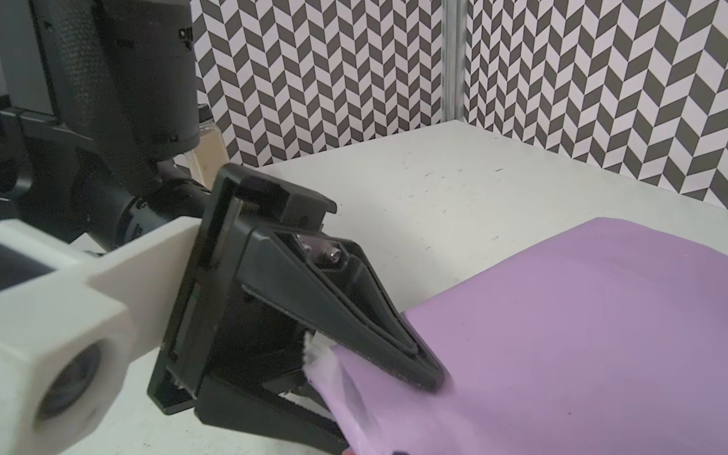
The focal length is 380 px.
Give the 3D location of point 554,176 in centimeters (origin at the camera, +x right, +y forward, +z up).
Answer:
(25.3, 50.7, 6.1)

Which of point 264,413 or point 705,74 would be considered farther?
point 705,74

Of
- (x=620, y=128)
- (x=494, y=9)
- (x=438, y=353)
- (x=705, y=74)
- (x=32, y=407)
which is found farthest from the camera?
(x=494, y=9)

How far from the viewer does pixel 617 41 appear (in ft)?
1.569

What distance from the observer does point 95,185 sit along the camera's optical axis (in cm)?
17.8

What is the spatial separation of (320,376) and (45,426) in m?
0.086

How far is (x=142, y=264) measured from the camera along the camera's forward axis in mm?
116

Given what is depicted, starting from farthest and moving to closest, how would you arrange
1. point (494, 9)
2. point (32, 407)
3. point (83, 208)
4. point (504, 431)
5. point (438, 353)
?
point (494, 9) → point (83, 208) → point (438, 353) → point (504, 431) → point (32, 407)

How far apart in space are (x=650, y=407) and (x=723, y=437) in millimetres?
19

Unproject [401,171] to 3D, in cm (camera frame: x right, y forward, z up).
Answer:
(5.9, 58.1, 7.5)

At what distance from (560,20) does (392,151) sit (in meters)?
0.290

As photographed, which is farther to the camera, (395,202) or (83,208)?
(395,202)

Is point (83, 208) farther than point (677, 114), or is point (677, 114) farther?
point (677, 114)

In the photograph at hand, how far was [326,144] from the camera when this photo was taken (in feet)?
2.347

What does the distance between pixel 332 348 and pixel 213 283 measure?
0.168 feet

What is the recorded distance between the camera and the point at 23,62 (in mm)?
148

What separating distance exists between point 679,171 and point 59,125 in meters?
0.554

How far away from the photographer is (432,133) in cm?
73.7

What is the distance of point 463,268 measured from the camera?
13.63 inches

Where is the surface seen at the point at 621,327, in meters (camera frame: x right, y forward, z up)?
(0.107, 0.153, -0.039)

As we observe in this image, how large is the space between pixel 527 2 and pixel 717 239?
0.412 m

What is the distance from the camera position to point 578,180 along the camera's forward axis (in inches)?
19.31

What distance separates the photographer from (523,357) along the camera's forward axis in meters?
0.145
